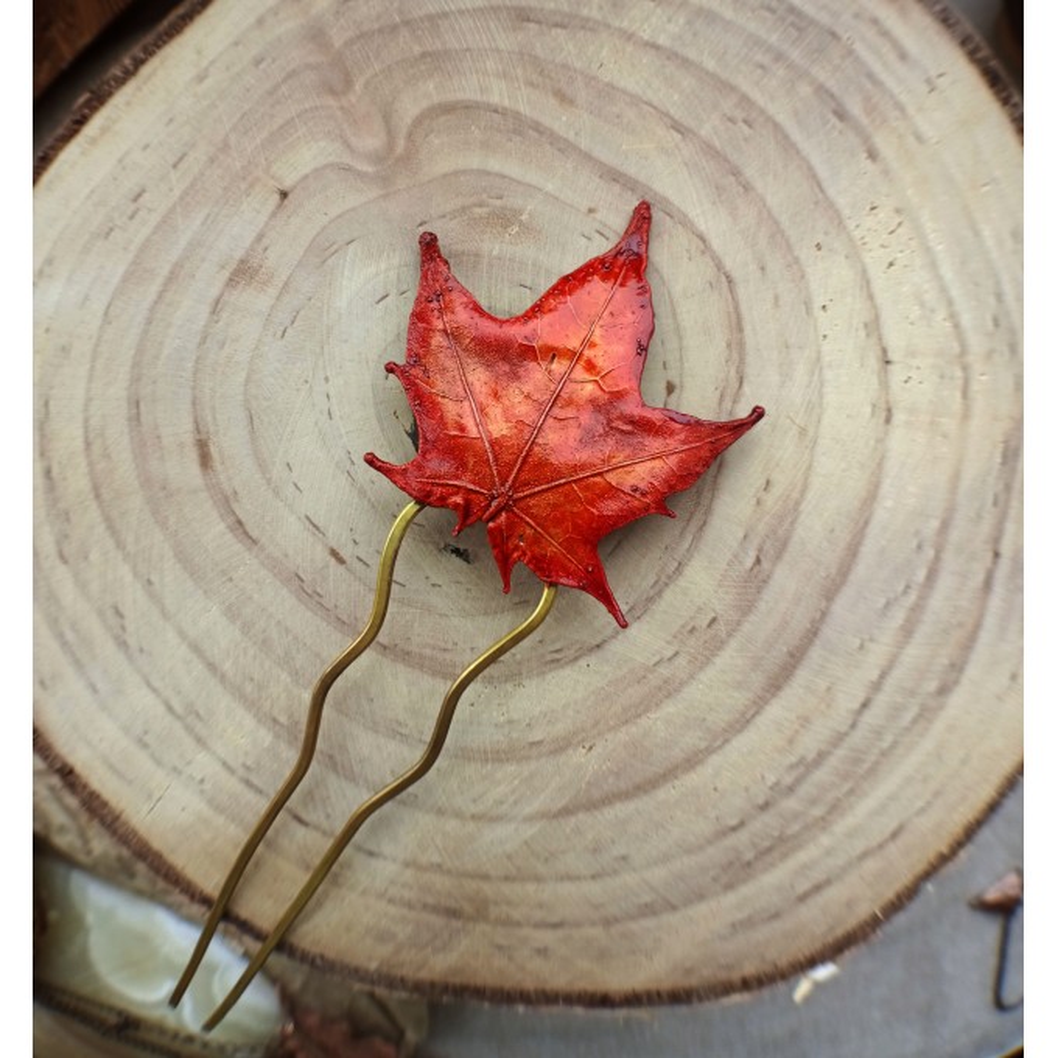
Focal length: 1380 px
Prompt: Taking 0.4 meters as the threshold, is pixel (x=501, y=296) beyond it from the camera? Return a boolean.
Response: False

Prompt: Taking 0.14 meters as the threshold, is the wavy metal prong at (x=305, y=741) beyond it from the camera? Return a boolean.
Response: True

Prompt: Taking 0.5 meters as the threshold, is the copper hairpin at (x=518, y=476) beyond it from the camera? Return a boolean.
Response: False

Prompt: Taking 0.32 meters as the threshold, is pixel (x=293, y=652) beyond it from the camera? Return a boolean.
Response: False

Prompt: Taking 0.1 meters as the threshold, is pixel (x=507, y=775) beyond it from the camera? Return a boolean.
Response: True

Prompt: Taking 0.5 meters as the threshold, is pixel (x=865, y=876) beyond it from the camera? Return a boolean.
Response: False

